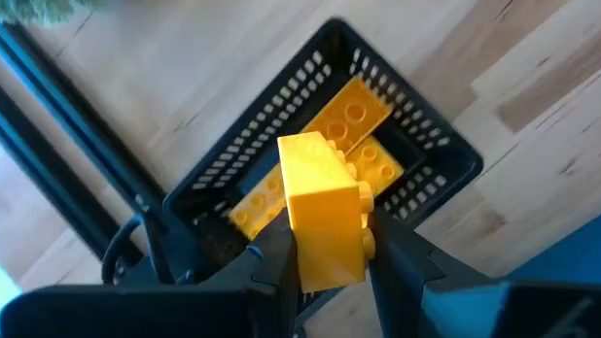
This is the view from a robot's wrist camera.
Where along the depth axis is the spot at pixel [283, 41], counting from the camera? [cm] 22.7 cm
hey which is further back, the black basket near [431, 142] or the yellow block near [322, 218] the black basket
how far away is the yellow block near [322, 218] from the black basket near [431, 142]
[cm] 12.8 cm
